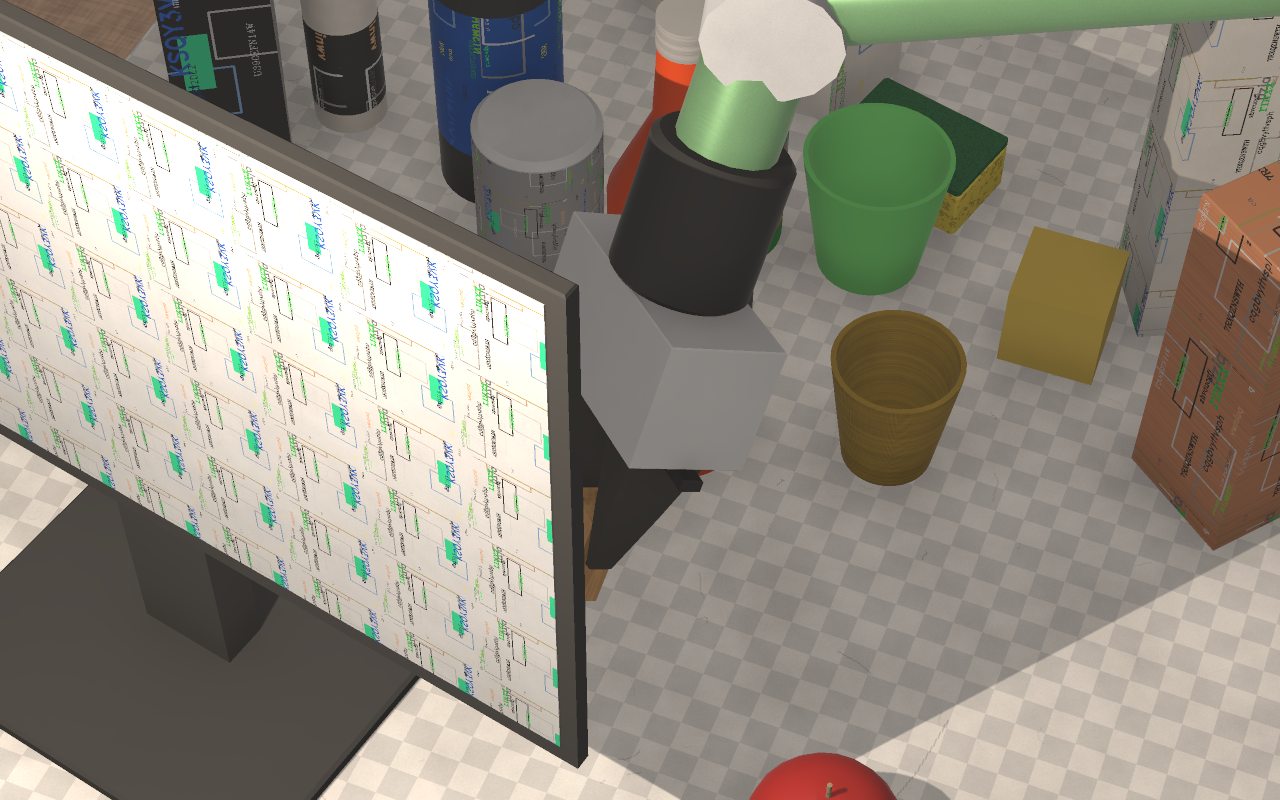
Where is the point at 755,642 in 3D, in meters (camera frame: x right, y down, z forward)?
(0.060, 0.126, 1.239)

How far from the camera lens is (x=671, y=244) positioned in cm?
100.5

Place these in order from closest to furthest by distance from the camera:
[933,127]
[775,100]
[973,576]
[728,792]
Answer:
1. [775,100]
2. [728,792]
3. [973,576]
4. [933,127]

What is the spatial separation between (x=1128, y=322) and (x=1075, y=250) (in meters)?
0.067

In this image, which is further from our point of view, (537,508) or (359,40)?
(359,40)

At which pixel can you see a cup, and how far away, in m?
(894,378), 1.313 m

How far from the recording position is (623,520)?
1074mm

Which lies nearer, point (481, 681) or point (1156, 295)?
point (481, 681)

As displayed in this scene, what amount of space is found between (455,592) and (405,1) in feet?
2.146

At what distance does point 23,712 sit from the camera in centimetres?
119.8

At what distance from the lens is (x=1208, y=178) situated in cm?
127.5

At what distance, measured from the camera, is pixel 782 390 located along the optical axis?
4.419 feet

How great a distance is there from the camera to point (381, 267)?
86.0 centimetres

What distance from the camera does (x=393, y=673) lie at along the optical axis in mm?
1214

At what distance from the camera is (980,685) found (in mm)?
1223

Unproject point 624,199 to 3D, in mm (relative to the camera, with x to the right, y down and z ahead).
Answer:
(-8, -98, 1168)

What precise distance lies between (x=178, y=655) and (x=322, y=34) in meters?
0.401

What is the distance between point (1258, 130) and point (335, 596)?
1.787ft
